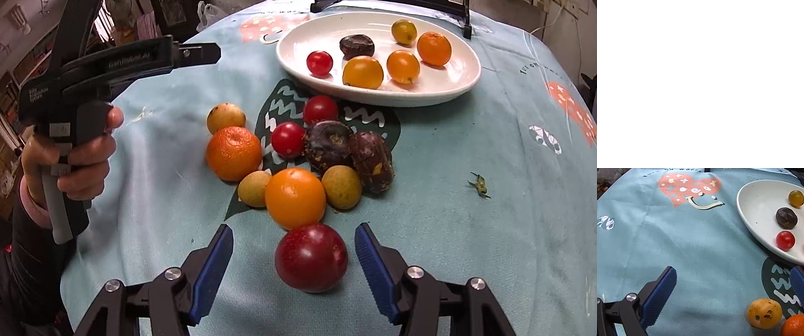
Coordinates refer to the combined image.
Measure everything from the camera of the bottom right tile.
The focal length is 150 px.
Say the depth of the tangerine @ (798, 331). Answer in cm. 11.0 cm
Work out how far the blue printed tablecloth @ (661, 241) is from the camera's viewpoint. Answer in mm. 224 mm
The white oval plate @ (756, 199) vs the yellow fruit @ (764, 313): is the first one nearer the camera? nope
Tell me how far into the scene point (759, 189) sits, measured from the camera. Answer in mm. 293 mm
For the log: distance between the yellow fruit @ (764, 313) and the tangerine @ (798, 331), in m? 0.044 m
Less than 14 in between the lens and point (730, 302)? yep
